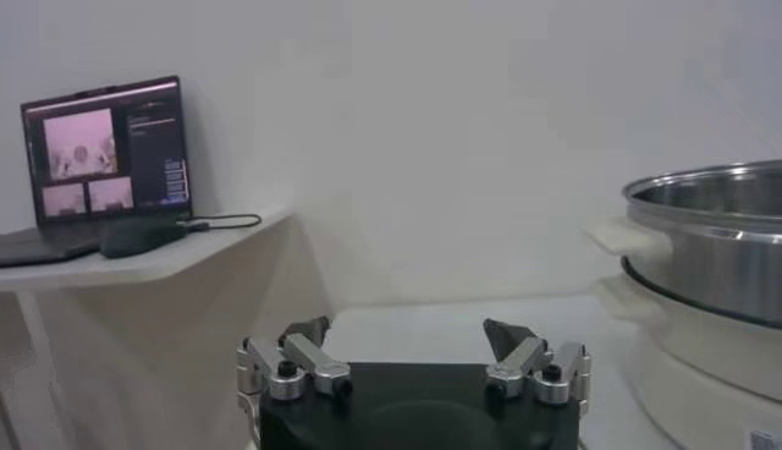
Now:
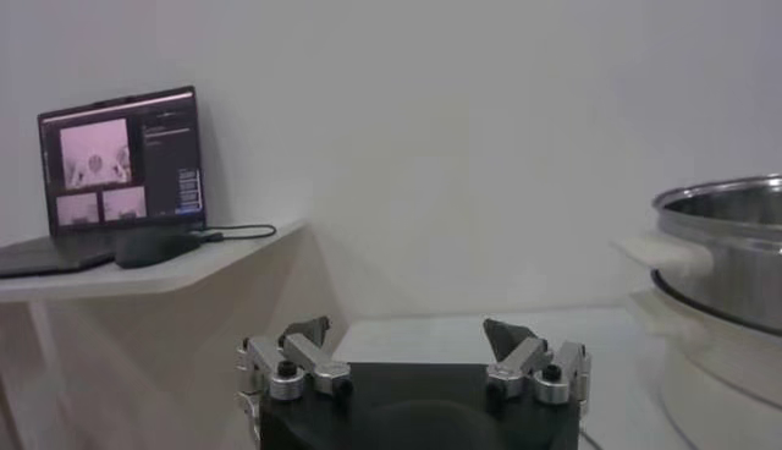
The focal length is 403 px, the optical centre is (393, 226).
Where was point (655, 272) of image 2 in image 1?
[624, 258]
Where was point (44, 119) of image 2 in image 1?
[27, 109]
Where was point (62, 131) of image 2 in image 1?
[46, 121]
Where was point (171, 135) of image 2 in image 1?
[156, 125]
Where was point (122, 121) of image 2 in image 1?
[107, 111]
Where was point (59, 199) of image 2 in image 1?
[45, 190]
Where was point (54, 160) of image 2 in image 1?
[39, 151]
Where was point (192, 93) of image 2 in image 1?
[176, 83]
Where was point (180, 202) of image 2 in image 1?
[166, 192]
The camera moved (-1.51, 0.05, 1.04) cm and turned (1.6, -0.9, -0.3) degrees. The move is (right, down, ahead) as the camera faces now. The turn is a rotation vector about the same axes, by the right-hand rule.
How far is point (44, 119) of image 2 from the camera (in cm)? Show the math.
In image 1: (27, 109)
Lens distortion: small
Without the rotation = (27, 109) rotated by (-1.6, 0.9, 0.3) degrees = (42, 121)
Disparity in x = 42 − 44 = -2 px, too small to triangulate
Estimated depth ≈ 76.2 cm
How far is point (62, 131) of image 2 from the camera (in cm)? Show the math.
In image 1: (46, 121)
Lens distortion: small
Without the rotation = (46, 121) rotated by (-1.6, 0.9, 0.3) degrees = (60, 132)
Disparity in x = 60 − 62 = -2 px, too small to triangulate
Estimated depth ≈ 75.5 cm
